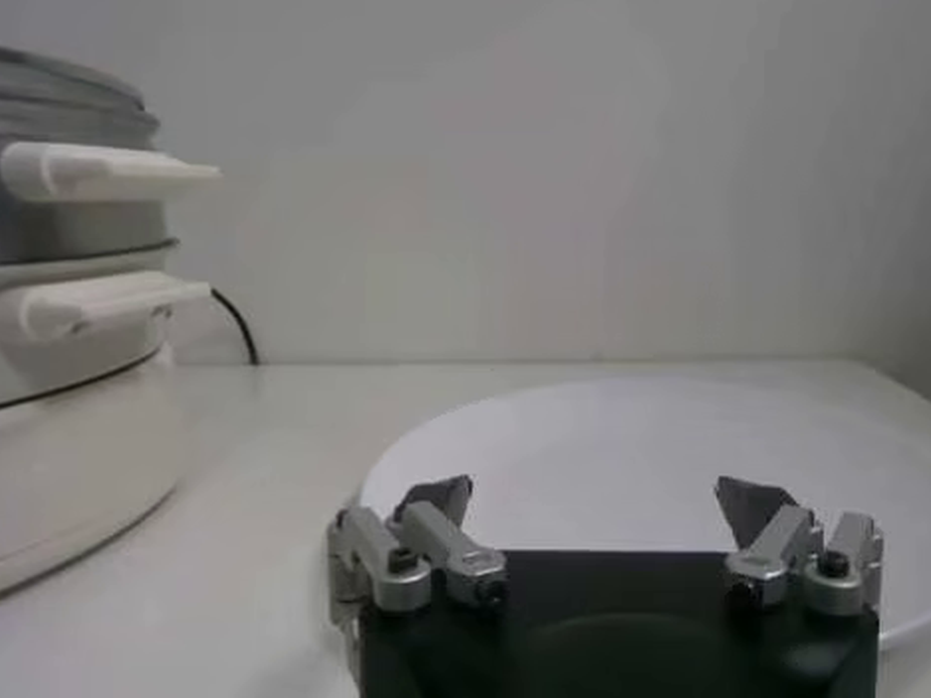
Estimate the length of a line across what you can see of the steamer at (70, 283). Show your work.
Actual size ≈ 23.2 cm
Edge pixels: (70, 62), (70, 560)
Size in pixels = 560 − 62 = 498 px
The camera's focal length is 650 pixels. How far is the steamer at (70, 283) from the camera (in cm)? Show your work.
Depth = focal length × actual size / size in pixels = 650 × 23.2 / 498 = 30.3 cm
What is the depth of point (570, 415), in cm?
47.0
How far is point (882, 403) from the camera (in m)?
0.551
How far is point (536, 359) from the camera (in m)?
0.690
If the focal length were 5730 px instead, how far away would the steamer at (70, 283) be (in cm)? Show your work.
Depth = focal length × actual size / size in pixels = 5730 × 23.2 / 498 = 266.9 cm
